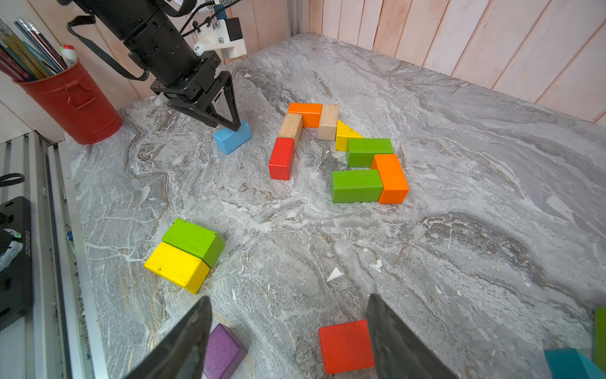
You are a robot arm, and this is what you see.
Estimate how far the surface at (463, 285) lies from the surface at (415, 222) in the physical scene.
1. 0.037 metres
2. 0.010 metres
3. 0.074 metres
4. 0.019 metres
3
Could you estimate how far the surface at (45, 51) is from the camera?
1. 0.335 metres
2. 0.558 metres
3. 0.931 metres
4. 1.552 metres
1
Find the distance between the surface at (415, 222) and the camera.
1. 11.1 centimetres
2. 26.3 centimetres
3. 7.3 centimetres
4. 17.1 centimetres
2
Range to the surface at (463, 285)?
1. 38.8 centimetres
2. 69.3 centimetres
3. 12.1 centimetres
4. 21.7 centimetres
4
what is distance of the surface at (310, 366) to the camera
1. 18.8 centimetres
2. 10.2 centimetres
1
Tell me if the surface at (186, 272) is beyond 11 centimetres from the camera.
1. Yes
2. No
1
